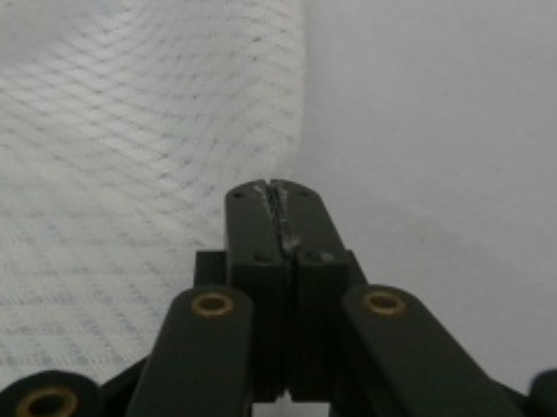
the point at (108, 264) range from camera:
11.6 centimetres
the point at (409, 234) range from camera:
13.5 centimetres
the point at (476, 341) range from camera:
12.3 centimetres
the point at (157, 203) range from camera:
12.9 centimetres
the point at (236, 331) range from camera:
6.7 centimetres
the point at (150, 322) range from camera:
10.6 centimetres
